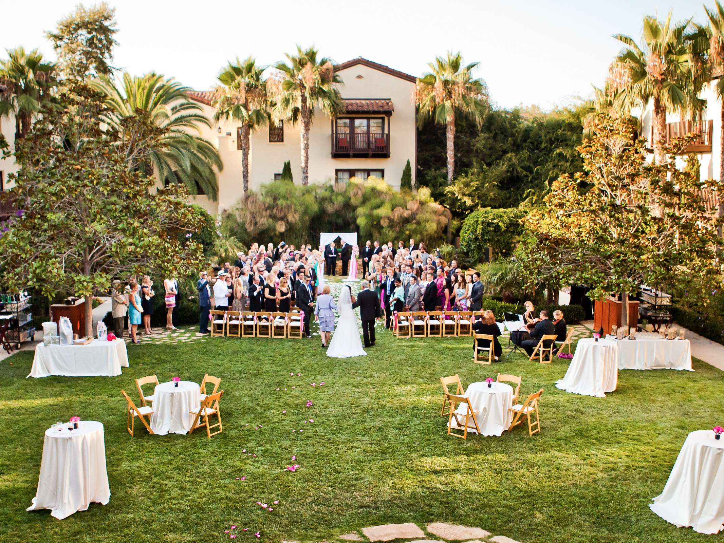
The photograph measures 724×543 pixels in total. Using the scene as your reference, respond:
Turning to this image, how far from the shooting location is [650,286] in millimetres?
16277

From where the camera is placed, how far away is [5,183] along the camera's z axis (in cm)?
3399

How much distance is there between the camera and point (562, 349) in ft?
57.1

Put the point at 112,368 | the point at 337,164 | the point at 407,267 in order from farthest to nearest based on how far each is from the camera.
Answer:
the point at 337,164, the point at 407,267, the point at 112,368

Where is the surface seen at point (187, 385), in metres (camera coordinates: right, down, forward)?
(-2.88, 1.89, 11.40)

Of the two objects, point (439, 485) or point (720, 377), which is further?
point (720, 377)

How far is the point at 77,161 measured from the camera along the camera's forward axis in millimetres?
15138

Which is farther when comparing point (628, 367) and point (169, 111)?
point (169, 111)

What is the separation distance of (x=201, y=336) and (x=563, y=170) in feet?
78.9

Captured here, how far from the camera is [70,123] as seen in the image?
1519 cm

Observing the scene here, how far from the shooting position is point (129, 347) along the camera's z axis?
680 inches

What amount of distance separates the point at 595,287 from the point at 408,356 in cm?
467

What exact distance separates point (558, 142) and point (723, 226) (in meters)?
14.0

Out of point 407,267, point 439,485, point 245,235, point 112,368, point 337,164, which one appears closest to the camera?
point 439,485

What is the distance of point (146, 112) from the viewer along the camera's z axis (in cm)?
1600

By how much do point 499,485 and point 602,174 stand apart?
33.6 ft

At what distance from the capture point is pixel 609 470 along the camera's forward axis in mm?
9671

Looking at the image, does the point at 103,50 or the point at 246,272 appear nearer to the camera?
the point at 246,272

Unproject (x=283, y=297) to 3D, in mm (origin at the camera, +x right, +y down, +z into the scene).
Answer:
(-2141, 721, 18895)

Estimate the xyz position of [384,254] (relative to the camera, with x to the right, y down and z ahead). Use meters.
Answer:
(0.85, -0.63, 25.75)

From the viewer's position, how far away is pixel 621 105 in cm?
2585

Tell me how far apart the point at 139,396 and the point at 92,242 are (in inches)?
161

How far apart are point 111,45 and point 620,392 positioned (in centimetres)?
4298
